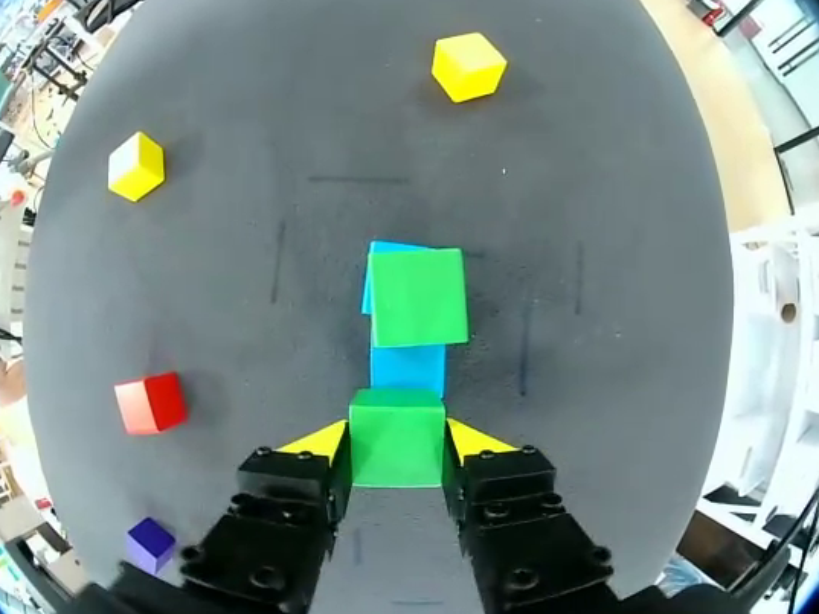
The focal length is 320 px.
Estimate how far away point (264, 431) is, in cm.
15.0
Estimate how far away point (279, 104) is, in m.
0.158
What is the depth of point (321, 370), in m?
0.152
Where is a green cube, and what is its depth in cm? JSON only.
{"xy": [417, 287], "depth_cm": 9.8}
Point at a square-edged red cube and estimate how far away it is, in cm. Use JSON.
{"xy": [151, 401], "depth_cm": 12.3}
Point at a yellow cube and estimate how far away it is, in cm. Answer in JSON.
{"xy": [467, 63], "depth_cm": 13.3}
